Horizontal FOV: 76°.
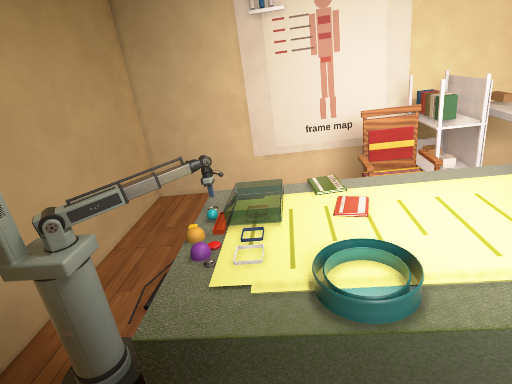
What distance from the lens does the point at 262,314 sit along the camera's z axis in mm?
1145

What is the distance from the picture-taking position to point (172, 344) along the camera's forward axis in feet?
3.610

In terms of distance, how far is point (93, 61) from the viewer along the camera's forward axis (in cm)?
333.7

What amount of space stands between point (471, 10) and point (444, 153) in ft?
5.000

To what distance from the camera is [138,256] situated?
3168 millimetres

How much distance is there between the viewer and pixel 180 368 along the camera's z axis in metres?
1.142

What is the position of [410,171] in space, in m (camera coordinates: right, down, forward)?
(1.420, -0.188, 3.000)

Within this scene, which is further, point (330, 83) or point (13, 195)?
point (330, 83)

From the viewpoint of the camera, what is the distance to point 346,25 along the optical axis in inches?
141.79

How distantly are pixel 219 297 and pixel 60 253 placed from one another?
0.866m

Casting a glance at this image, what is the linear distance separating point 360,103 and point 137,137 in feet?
9.141

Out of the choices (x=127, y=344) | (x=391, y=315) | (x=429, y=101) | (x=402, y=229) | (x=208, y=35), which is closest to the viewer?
(x=391, y=315)

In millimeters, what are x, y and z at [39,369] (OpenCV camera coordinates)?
(-1354, 1110, 2041)

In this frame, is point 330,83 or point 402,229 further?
point 330,83

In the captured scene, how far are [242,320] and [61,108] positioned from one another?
2.610 m

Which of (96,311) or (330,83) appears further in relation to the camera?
(330,83)

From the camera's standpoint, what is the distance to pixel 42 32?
8.745 ft

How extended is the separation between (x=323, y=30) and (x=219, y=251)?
308.1cm

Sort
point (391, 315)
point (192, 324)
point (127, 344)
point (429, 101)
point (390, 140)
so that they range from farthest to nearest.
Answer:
point (429, 101) → point (390, 140) → point (127, 344) → point (192, 324) → point (391, 315)

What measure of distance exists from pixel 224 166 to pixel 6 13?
8.628 feet

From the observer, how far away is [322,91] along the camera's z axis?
3886mm

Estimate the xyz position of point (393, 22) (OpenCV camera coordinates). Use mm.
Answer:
(1500, -1849, 3560)

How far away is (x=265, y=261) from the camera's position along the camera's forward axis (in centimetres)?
142.1
